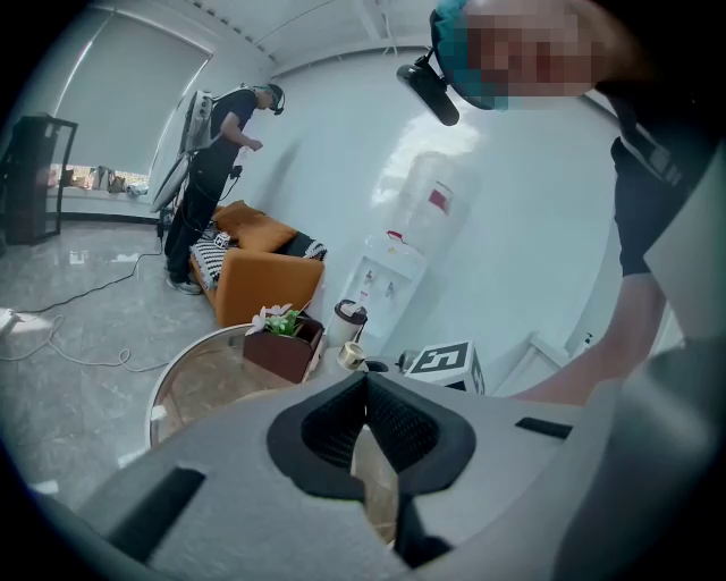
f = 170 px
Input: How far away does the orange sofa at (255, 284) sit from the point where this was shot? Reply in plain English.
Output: 30.4 in, roughly.
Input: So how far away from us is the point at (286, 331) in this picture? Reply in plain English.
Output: 13.5 in.
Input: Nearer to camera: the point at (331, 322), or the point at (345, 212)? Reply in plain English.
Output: the point at (331, 322)
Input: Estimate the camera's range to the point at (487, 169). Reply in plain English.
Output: Roughly 29.0 in.
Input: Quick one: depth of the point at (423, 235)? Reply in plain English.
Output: 29.3 in.
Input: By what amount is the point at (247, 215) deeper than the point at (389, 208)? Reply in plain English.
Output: That's about 12.3 in.
